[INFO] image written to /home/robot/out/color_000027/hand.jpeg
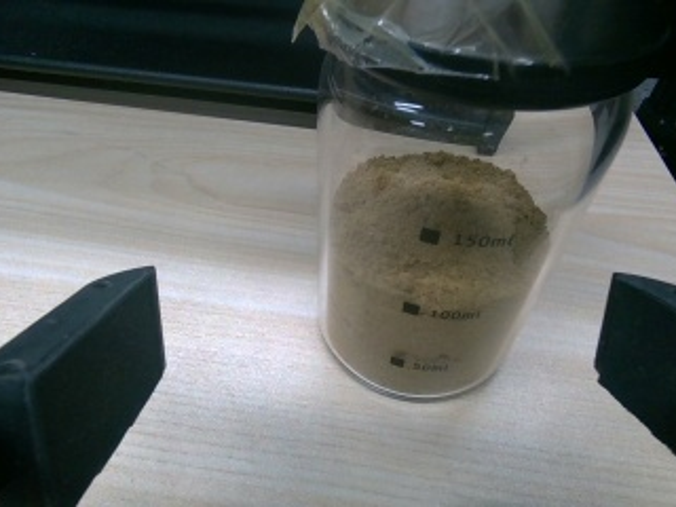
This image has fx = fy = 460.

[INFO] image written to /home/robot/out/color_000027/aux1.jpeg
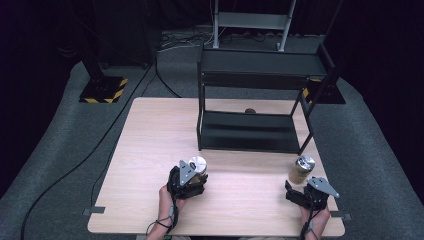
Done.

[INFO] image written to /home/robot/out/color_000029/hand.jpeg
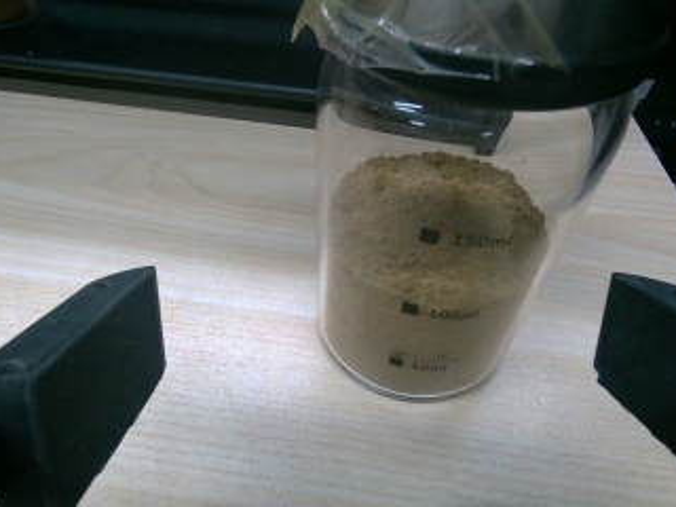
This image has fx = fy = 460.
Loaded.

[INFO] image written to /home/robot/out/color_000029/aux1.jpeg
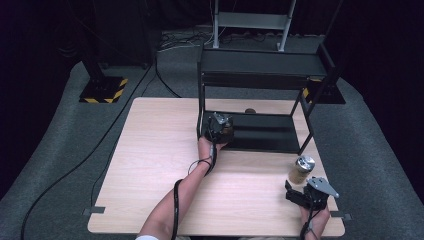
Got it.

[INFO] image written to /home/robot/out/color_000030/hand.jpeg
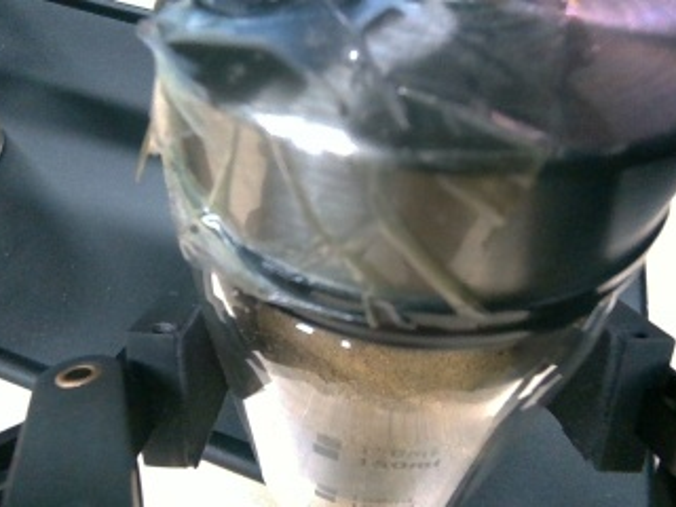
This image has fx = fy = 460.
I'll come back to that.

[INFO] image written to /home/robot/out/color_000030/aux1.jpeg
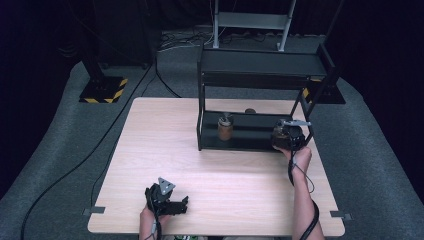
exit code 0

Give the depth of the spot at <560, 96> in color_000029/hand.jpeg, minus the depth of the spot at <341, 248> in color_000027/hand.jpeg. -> -3.8 centimetres
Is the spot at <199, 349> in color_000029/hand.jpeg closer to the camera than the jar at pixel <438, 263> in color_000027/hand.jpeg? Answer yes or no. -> no
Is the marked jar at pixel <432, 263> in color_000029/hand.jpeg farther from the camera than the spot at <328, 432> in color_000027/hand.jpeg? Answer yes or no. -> no
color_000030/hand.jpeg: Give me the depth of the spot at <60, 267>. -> 21.2 centimetres
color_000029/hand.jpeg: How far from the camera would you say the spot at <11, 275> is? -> 17.7 centimetres
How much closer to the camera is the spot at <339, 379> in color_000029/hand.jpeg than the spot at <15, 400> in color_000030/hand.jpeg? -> 4.2 centimetres
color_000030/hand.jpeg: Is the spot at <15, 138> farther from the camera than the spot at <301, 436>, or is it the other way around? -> the spot at <15, 138>
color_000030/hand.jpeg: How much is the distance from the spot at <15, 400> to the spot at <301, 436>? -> 18.1 centimetres
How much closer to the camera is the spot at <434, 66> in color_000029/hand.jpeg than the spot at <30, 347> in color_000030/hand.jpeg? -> 10.7 centimetres
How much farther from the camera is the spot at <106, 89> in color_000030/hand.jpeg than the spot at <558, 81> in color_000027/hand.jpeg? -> 20.7 centimetres
